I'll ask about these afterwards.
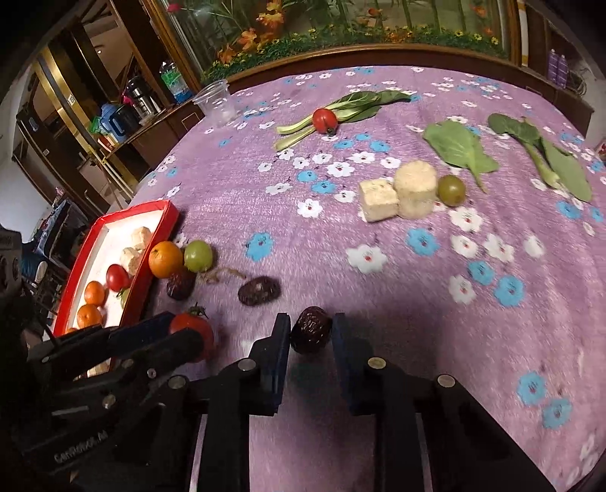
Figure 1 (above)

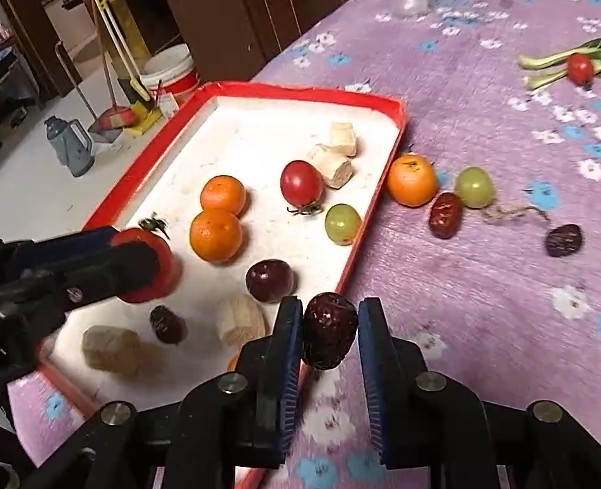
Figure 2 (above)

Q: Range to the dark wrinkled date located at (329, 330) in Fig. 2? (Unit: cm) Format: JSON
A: {"estimate_cm": 11.8}
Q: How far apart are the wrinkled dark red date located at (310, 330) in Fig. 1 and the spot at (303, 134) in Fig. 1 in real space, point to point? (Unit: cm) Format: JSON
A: {"estimate_cm": 24.2}
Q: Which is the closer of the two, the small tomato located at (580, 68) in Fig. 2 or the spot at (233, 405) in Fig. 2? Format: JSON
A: {"estimate": "spot at (233, 405) in Fig. 2"}
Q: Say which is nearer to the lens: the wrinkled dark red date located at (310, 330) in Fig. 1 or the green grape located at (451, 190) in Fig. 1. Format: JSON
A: {"estimate": "wrinkled dark red date"}
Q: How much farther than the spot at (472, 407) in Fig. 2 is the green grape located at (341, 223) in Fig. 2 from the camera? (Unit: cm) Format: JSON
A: {"estimate_cm": 17.2}
